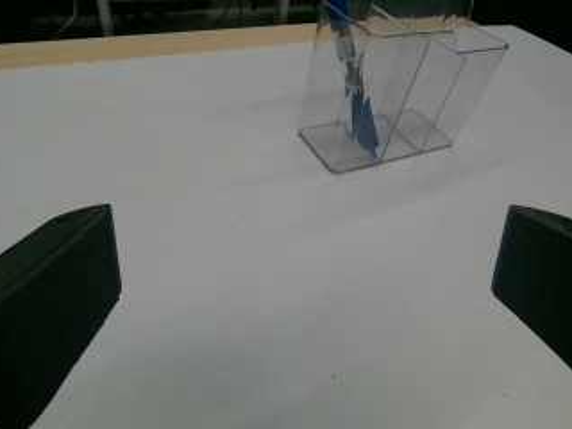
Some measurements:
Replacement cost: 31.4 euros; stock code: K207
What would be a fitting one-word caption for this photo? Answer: Stationery
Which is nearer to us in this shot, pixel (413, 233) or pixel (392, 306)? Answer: pixel (392, 306)
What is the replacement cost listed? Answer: The replacement cost listed is 31.4 euros.
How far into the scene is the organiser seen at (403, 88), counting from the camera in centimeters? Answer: 25.2 cm
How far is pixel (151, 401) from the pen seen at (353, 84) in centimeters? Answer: 20.0 cm
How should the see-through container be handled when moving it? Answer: Grip gently and keep it upright.
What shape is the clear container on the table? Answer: It is boxy, with straight upright sides and divided sections.
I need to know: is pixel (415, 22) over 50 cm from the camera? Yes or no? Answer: no
